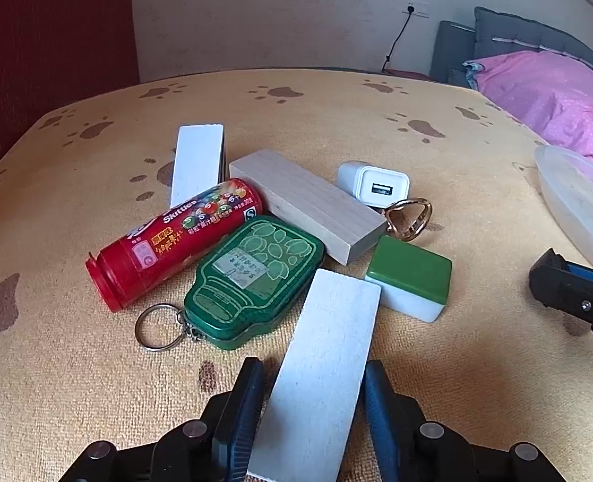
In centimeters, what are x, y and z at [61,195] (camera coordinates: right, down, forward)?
(-18.5, -4.2, 20.9)

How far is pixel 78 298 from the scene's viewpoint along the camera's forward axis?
14.2 cm

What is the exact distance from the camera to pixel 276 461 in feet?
0.287

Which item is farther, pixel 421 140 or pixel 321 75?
pixel 321 75

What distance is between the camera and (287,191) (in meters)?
0.164

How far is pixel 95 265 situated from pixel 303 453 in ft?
0.366

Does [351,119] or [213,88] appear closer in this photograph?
[351,119]

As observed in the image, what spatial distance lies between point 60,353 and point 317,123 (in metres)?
0.271

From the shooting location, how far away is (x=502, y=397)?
0.113 meters

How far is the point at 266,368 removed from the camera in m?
0.124

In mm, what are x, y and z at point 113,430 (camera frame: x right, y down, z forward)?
(-73, 71, 97)

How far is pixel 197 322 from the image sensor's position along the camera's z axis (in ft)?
0.392

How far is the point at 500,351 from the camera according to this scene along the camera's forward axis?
0.131 m

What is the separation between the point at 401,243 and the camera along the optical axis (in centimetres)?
15.3

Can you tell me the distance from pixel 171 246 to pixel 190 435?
0.087 meters

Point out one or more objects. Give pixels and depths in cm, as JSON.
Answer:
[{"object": "red candy tube", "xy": [175, 241], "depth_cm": 13.8}]

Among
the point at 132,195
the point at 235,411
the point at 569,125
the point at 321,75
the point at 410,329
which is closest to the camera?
the point at 235,411

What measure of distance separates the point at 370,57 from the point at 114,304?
1761mm
